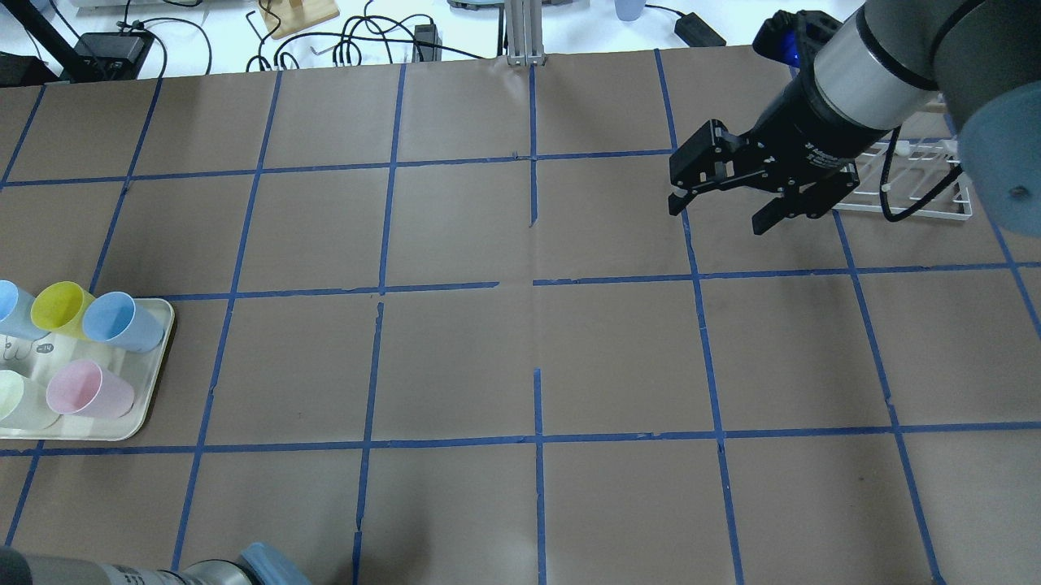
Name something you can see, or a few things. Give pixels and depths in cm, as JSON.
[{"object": "wooden mug stand", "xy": [293, 15], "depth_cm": 125.9}, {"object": "black power adapter", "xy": [98, 57], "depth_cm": 122.6}, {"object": "blue cup on bench", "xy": [628, 10], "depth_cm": 119.0}, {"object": "aluminium frame post", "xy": [524, 18], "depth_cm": 97.4}]
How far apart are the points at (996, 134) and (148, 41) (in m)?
1.532
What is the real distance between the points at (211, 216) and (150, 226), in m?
0.106
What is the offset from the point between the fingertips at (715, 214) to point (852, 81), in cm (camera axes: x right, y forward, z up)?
2.5, -18.6, 6.0
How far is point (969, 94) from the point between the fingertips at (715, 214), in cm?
27.4
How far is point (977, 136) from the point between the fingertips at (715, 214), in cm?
28.0
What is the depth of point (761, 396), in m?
0.796
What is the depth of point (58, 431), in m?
0.824
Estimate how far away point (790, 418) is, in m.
0.777
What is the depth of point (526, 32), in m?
0.999
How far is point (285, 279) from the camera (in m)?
0.911
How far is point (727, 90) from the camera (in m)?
1.021
